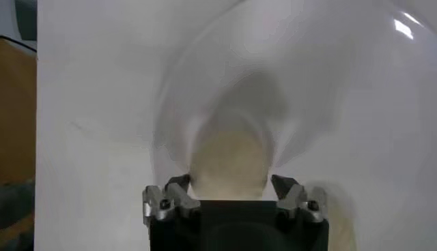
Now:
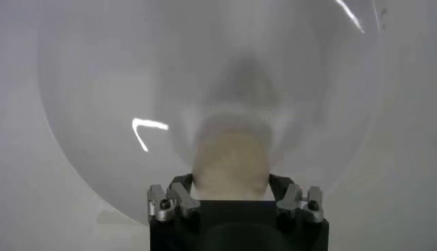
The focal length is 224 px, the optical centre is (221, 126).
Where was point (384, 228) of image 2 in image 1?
out of view
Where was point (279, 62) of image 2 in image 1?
[364, 135]
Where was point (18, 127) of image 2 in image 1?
[117, 180]
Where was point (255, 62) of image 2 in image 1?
[341, 134]
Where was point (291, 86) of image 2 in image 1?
[374, 158]
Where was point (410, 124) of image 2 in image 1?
out of view
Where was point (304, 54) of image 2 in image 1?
[389, 130]
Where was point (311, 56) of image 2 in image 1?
[396, 132]
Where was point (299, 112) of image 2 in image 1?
[380, 182]
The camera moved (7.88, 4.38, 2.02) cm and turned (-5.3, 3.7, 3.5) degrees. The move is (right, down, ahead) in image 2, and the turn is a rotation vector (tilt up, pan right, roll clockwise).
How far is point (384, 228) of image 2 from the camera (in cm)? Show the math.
In image 1: out of view, so can't triangulate
Estimated depth ≈ 28.3 cm
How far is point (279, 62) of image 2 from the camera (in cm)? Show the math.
In image 1: (364, 135)
Lens distortion: small
Without the rotation = (364, 135) rotated by (5.3, -3.7, -3.5) degrees = (344, 106)
Shift in x = 344 - 279 = 65 px
Pixels from centre = 344 - 221 = 123 px
Depth = (focal length · move right - pixels from centre · move ahead) / shift = (224 · 7.88 - 123 · 2.02) / 65 = (1765.12 - 248.46) / 65 = 1516.66 / 65 = 23.3 cm
